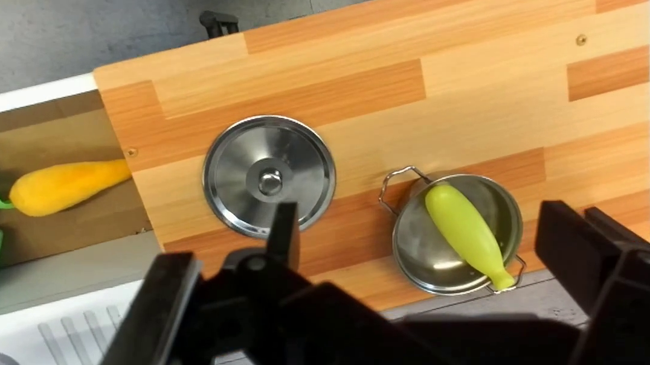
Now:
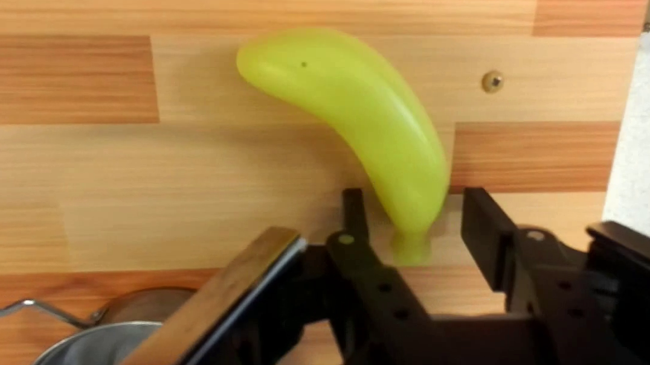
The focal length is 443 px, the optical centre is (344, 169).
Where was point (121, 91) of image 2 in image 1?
[408, 87]
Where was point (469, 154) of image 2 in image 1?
[576, 78]
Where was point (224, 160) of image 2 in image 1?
[457, 110]
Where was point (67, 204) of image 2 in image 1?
[385, 150]
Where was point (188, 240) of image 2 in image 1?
[443, 156]
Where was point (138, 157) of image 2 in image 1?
[417, 118]
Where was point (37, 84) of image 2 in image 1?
[371, 93]
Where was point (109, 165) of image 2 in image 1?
[404, 125]
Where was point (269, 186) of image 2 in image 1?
[479, 118]
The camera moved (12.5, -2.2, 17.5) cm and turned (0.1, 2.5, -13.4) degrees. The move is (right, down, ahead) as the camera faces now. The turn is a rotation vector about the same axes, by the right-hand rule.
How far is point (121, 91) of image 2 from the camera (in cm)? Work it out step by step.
Same point in image 1: (408, 87)
Lens distortion: small
Corrected for the turn = (408, 87) rotated by (-0.1, -2.5, 13.4) degrees = (406, 103)
Shift in x = 406 − 121 = 285 px
Pixels from centre = 406 − 344 = 62 px
Depth = (focal length × move right − pixels from centre × move ahead) / shift = (443 × 12.5 − 62 × 17.5) / 285 = (5537.5 − 1085) / 285 = 4452.5 / 285 = 15.6 cm
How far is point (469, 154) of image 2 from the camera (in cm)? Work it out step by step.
Same point in image 1: (576, 78)
Lens distortion: small
Corrected for the turn = (576, 78) rotated by (-0.1, -2.5, 13.4) degrees = (566, 134)
Shift in x = 566 − 469 = 97 px
Pixels from centre = 566 − 344 = 222 px
Depth = (focal length × move right − pixels from centre × move ahead) / shift = (443 × 12.5 − 222 × 17.5) / 97 = (5537.5 − 3885) / 97 = 1652.5 / 97 = 17.0 cm
